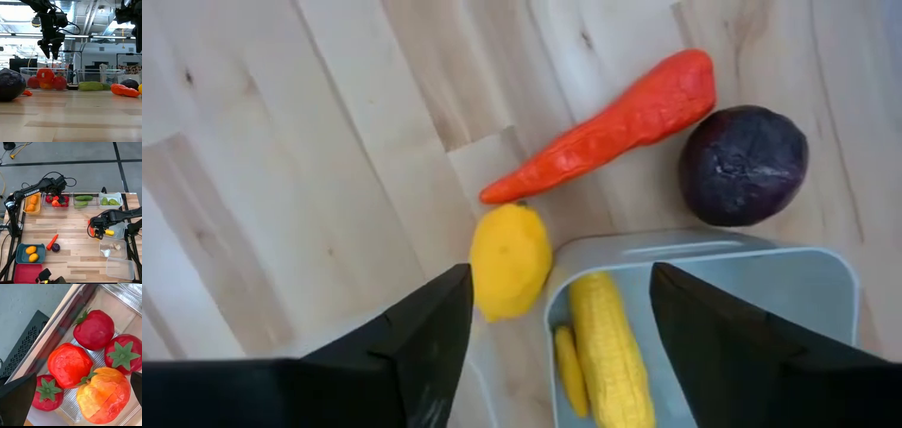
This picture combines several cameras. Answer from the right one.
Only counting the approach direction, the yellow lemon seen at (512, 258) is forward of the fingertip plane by 84 mm.
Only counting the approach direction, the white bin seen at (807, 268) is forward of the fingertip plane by 62 mm.
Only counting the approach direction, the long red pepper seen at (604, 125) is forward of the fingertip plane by 113 mm.
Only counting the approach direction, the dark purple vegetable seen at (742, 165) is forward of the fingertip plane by 86 mm.
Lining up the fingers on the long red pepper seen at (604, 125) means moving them 31 mm right and 29 mm up.
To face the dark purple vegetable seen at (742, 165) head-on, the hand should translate 94 mm right and 14 mm up.
